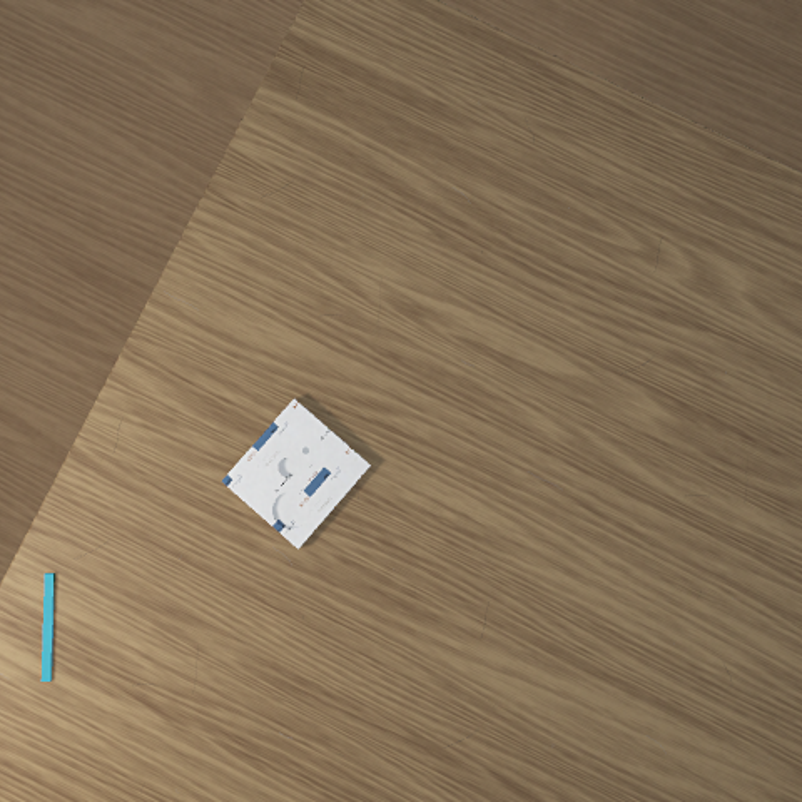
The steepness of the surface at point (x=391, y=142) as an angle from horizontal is 0°.
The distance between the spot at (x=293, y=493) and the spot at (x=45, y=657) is 11 inches.
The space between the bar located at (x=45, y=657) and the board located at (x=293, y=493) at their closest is 7 inches.
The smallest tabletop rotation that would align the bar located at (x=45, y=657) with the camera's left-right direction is 90°.
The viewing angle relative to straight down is 6°.
